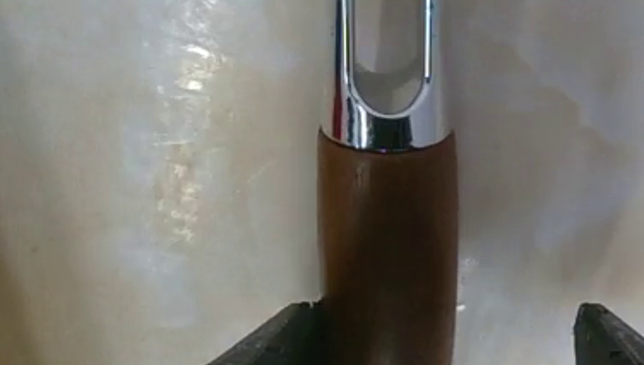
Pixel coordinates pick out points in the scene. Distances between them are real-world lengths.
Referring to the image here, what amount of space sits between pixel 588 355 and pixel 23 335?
0.117 meters

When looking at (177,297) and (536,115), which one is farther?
(177,297)

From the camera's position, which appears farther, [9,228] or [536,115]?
[9,228]

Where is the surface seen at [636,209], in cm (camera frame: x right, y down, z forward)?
(6.3, 0.5, 14.1)

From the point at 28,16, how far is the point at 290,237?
0.060 meters

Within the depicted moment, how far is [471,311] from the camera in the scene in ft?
0.510

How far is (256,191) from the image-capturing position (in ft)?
0.490

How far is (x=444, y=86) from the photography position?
132 millimetres

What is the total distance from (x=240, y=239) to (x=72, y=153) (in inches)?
1.36

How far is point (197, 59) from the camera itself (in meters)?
0.140

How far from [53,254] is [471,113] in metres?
0.088

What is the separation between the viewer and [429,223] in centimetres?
12.8

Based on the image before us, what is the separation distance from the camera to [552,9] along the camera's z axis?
12.8 cm

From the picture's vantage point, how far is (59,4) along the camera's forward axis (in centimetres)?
13.9

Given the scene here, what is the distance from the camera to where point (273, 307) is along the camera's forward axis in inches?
6.30

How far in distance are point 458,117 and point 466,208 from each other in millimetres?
19

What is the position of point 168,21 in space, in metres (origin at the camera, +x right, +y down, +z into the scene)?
(-0.026, -0.028, 0.138)

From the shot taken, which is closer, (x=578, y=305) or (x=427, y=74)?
(x=427, y=74)

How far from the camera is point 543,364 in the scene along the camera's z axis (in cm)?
15.9

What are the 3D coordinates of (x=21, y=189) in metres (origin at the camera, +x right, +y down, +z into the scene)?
(-0.056, 0.002, 0.155)

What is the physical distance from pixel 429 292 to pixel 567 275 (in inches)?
1.41
